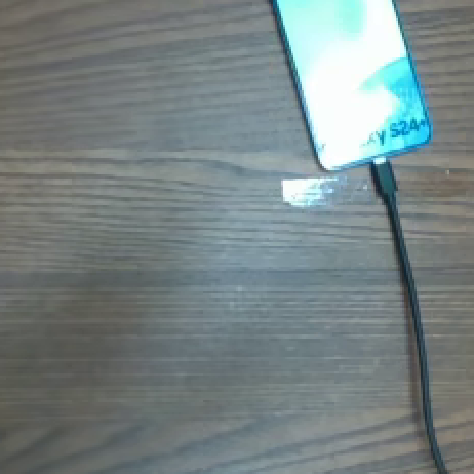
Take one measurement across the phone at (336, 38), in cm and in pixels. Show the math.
Real size ≈ 7.5 cm
Endpoints: (287, 53), (399, 20)
Size in the image = √((399 - 287)² + (53 - 20)²) = 117 px
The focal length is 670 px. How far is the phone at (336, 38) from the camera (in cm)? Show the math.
Distance from the camera = focal length · real size / size in the image = 670 · 7.5 / 117 = 42.9 cm
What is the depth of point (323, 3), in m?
0.414
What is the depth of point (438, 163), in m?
0.429
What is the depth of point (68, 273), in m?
0.395
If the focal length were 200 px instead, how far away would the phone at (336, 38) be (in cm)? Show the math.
Distance from the camera = focal length · real size / size in the image = 200 · 7.5 / 117 = 12.8 cm
